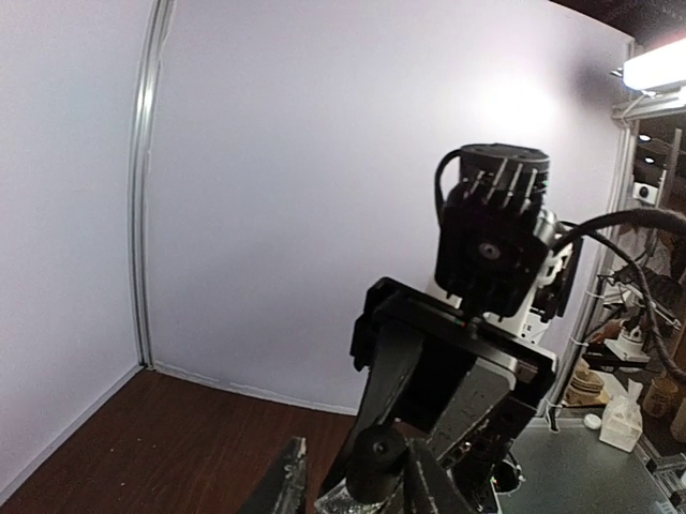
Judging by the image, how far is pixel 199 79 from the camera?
643 millimetres

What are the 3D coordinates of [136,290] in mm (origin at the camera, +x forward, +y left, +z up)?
(747, 510, -54)

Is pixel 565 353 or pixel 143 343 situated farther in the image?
pixel 143 343

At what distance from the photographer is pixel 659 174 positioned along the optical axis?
1.790 ft

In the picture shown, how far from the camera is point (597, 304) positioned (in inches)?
26.02

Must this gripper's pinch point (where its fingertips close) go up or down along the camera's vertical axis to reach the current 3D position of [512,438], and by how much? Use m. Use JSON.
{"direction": "down", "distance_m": 0.034}

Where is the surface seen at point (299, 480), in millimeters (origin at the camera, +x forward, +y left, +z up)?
(74, 12, -50)

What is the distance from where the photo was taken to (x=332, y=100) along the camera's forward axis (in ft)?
2.075

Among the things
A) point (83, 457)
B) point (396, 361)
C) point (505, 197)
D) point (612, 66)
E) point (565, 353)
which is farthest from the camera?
point (565, 353)

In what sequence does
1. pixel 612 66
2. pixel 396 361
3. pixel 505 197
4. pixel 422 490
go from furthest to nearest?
pixel 612 66 > pixel 396 361 > pixel 505 197 > pixel 422 490

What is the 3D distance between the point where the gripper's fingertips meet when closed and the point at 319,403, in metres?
0.720

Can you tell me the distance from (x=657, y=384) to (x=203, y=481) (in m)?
2.877

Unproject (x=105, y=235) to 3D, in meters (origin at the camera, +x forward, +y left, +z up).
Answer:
(0.630, 0.515, 0.068)

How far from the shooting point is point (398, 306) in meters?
0.163

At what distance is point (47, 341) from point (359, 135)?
69.5 centimetres

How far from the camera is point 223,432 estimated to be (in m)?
0.618

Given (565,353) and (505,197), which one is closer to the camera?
(505,197)

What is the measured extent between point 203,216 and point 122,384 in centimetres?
42.6

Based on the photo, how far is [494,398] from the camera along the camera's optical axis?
129 millimetres

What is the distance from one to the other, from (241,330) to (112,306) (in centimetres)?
30.4

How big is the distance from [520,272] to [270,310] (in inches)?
26.82

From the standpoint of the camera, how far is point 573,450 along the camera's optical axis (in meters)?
0.633

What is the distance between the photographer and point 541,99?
589mm

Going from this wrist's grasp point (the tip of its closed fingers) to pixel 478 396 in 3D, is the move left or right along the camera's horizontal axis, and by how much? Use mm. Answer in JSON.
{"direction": "right", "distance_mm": 48}

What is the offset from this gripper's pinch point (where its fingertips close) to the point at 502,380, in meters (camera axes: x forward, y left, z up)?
(0.040, -0.059, 0.007)

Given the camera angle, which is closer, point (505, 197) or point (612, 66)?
point (505, 197)

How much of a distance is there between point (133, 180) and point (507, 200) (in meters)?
0.812
